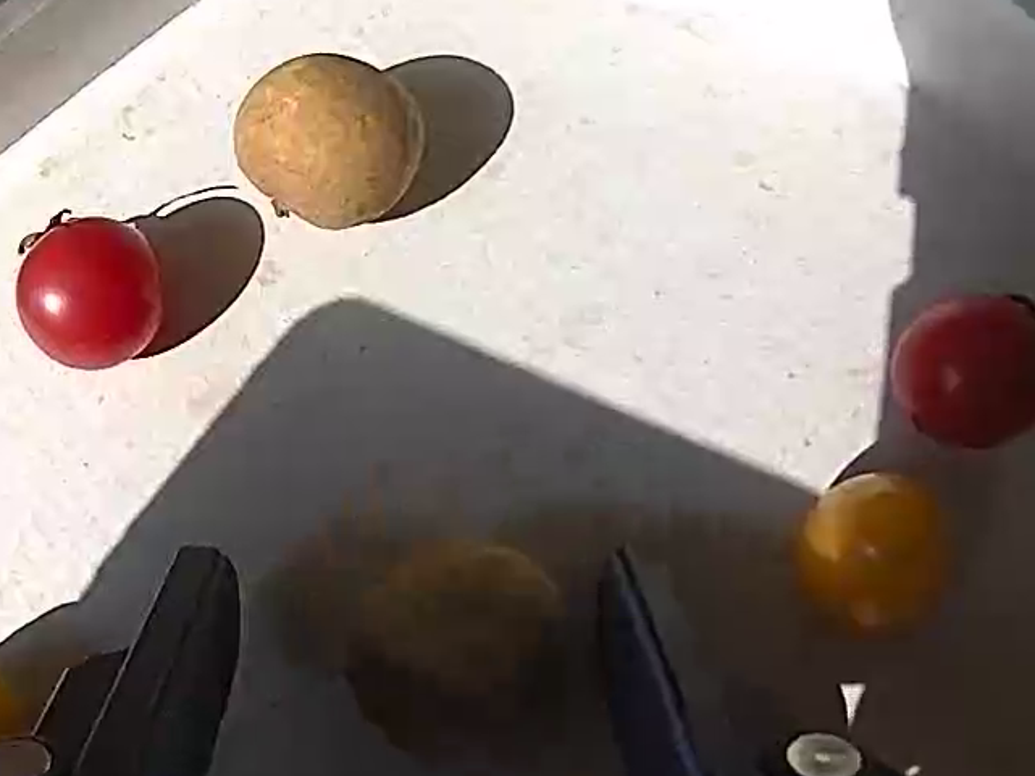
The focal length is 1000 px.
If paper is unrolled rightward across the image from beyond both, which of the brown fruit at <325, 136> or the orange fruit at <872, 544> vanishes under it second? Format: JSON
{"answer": "the orange fruit"}
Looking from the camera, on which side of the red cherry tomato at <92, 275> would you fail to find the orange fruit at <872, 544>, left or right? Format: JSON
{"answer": "left"}
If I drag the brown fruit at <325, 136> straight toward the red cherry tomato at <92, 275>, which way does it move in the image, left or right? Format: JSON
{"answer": "left"}
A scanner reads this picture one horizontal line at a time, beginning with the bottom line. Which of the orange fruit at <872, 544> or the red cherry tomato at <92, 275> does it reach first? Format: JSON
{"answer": "the orange fruit"}
